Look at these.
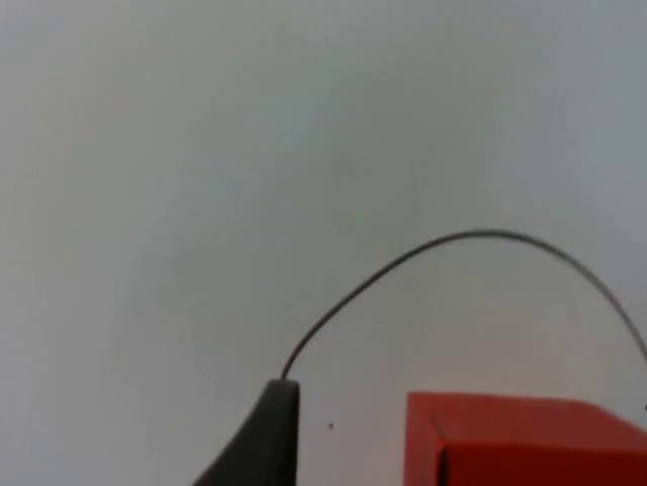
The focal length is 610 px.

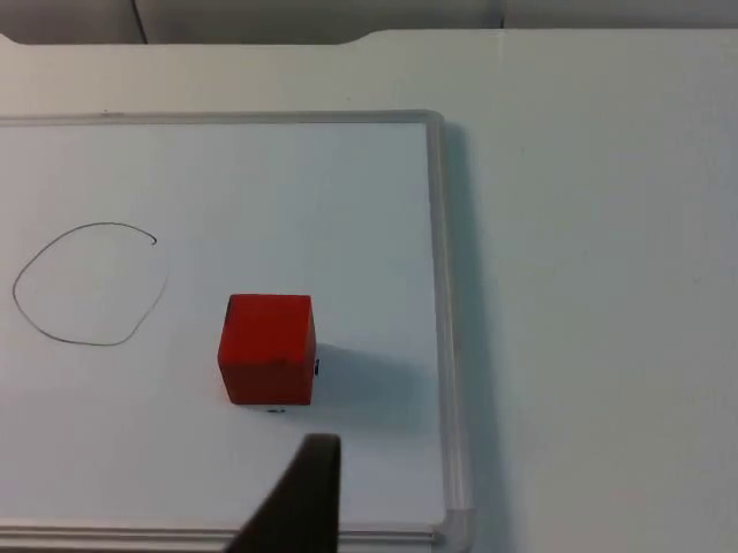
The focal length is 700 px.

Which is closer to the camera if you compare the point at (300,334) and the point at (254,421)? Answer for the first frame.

The point at (254,421)

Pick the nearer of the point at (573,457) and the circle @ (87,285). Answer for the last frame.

The point at (573,457)

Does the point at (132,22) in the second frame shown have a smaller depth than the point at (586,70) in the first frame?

No

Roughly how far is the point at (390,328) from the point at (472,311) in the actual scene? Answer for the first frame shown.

About 2.3 centimeters

